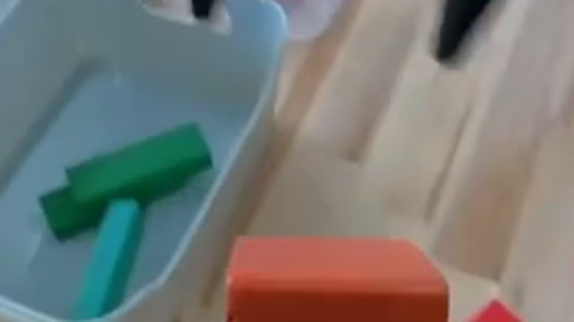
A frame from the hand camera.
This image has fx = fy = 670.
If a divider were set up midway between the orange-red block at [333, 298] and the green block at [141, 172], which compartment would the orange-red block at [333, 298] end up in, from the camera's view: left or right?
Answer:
Right
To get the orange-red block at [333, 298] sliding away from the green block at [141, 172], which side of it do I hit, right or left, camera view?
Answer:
Left
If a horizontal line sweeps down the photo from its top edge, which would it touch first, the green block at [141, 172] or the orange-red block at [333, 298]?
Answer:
The green block
